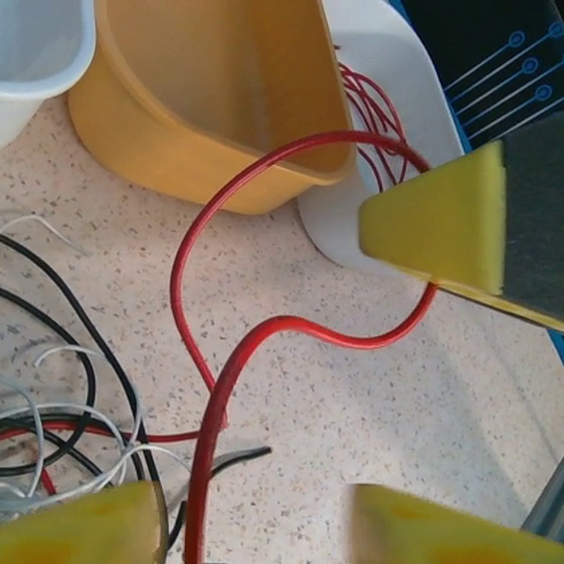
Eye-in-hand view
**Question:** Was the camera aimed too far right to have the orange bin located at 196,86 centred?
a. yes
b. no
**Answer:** a.

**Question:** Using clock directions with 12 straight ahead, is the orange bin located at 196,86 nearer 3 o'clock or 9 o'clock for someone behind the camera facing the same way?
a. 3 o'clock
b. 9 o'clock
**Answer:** b.

